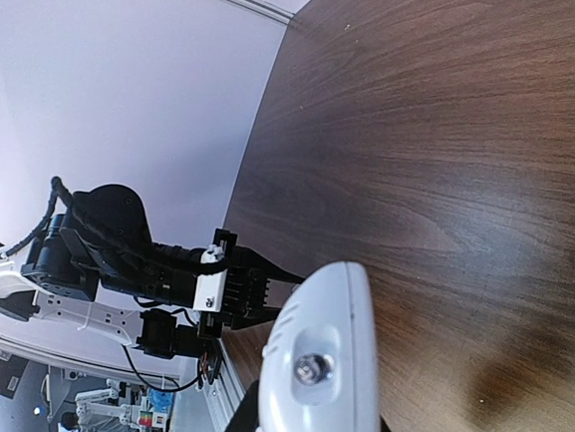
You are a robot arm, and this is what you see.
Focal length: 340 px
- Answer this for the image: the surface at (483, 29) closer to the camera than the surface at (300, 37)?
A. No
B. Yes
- B.
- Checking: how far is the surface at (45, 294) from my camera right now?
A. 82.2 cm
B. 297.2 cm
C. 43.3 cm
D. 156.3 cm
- C.
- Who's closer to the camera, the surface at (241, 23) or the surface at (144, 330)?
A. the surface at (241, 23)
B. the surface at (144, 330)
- B.
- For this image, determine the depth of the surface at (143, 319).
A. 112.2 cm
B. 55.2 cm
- B.
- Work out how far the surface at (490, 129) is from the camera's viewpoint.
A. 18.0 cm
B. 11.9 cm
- A.
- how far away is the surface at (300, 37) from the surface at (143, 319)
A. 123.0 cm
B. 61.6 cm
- B.
